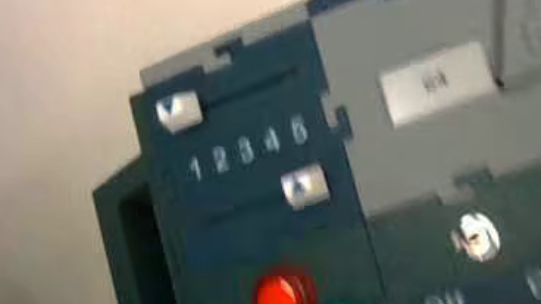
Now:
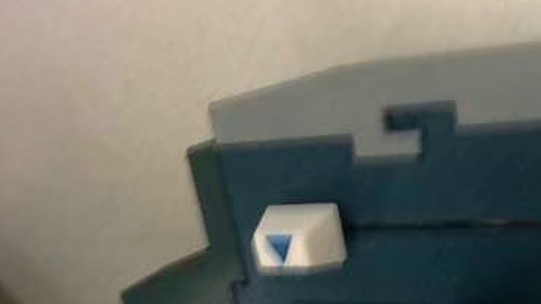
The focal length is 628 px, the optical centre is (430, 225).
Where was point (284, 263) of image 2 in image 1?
[172, 119]
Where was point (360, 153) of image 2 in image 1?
[207, 70]
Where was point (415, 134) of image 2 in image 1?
[228, 54]
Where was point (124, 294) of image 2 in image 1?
[94, 190]
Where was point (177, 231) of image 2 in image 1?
hidden
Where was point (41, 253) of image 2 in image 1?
[39, 287]
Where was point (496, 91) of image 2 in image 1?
[256, 26]
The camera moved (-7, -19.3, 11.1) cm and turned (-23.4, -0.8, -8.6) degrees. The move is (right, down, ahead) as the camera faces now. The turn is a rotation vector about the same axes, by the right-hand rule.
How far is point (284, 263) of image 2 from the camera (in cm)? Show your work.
Same point in image 1: (172, 119)
Lens distortion: small
Corrected for the turn = (172, 119) rotated by (23.4, 0.8, 8.6) degrees = (178, -228)
Parallax in y = -228 - 263 = -491 px
Pixels from centre = -228 - 225 = -453 px
Depth = (focal length * move down - pixels from centre * move ahead) / parallax = (628 * (-19.3) - (-453) * 11.1) / (-491) = (-12120.4 - (-5028.3)) / (-491) = -7092.1 / (-491) = 14.4 cm
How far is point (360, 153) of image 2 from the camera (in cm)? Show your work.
Same point in image 1: (207, 70)
Lens distortion: small
Corrected for the turn = (207, 70) rotated by (23.4, 0.8, 8.6) degrees = (220, -293)
Parallax in y = -293 - 153 = -446 px
Pixels from centre = -293 - 225 = -518 px
Depth = (focal length * move down - pixels from centre * move ahead) / parallax = (628 * (-19.3) - (-518) * 11.1) / (-446) = (-12120.4 - (-5749.8)) / (-446) = -6370.6 / (-446) = 14.3 cm
